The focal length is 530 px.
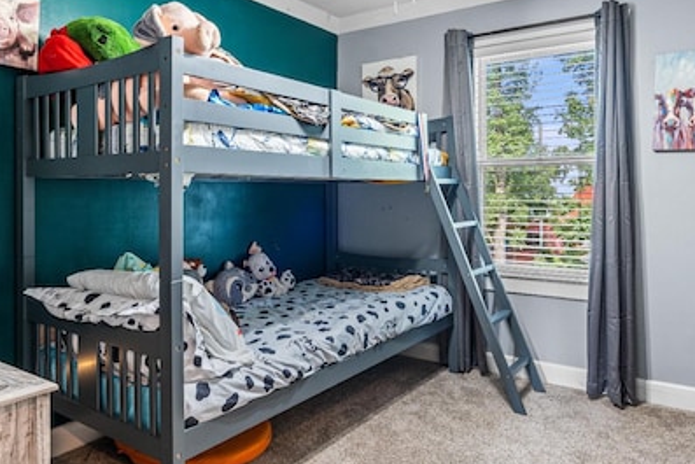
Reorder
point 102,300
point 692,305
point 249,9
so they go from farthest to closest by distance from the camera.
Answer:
point 249,9 > point 692,305 > point 102,300

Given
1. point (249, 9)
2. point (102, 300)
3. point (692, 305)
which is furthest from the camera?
point (249, 9)

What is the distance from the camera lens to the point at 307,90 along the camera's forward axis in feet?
6.88

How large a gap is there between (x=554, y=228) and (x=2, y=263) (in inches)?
110

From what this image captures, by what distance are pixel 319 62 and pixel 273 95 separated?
1907 mm

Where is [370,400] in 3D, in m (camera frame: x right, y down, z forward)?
(0.14, 0.92, 3.07)

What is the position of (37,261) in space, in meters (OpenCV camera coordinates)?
(-1.31, 0.11, 2.41)

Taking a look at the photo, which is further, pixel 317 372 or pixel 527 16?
pixel 527 16

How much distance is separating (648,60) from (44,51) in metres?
2.87

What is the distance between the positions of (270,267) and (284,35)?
5.01ft

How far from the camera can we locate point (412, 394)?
3.12 meters

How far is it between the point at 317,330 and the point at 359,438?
23.1 inches

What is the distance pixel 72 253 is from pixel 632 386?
2.87 m

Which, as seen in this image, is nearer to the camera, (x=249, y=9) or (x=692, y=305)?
(x=692, y=305)

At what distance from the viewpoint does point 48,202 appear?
7.99ft

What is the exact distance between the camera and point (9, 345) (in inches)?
92.9

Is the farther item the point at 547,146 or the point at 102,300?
the point at 547,146

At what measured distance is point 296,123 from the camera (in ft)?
6.87

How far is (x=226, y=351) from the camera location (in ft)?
6.68

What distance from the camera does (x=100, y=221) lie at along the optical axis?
2.63 m

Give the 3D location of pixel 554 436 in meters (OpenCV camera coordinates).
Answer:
(0.99, 0.96, 2.55)

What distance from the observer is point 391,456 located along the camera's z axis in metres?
2.44

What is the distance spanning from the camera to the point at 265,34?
336cm
